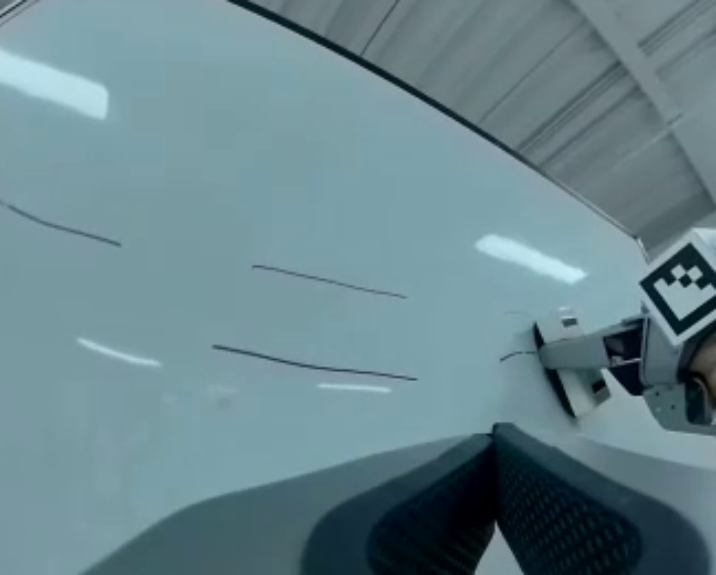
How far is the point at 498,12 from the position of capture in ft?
3.45

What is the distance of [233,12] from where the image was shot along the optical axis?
338 mm

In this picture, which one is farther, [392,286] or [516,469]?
[392,286]

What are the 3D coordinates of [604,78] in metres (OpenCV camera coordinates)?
(1.122, -1.062, 1.149)

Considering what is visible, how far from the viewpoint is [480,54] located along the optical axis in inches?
48.15

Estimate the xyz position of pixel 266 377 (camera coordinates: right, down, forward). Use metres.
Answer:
(-0.051, 0.048, 0.190)

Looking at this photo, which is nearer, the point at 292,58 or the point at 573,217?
the point at 292,58

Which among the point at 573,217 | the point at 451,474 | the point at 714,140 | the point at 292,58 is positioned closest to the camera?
the point at 451,474

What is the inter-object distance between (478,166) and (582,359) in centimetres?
29.1

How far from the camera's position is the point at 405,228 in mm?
296

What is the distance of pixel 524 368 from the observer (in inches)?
10.72

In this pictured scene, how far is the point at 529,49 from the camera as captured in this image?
1.15 m

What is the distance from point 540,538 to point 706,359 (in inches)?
9.34

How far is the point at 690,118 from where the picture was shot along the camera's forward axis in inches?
44.62

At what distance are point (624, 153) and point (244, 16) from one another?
211.9cm

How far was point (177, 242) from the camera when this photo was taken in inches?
8.08

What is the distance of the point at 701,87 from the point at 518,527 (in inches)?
89.16

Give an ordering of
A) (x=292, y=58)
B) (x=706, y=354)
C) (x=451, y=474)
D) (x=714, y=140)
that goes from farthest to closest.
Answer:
(x=714, y=140)
(x=292, y=58)
(x=706, y=354)
(x=451, y=474)

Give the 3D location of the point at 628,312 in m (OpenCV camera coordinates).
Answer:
(0.432, 0.048, 0.421)

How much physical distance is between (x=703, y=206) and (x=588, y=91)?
66.78 inches

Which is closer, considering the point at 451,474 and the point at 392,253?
the point at 451,474

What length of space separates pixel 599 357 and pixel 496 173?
304 millimetres

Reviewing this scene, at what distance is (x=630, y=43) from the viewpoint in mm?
946
